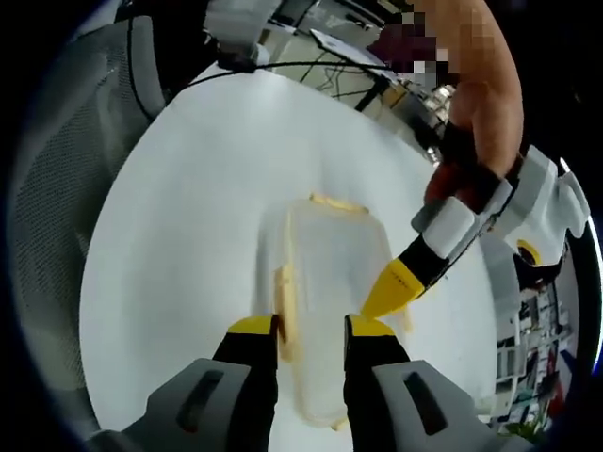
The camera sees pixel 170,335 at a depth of 11.7 centimeters.
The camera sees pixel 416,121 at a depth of 390.3 centimeters.
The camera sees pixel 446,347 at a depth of 27.7 centimeters.
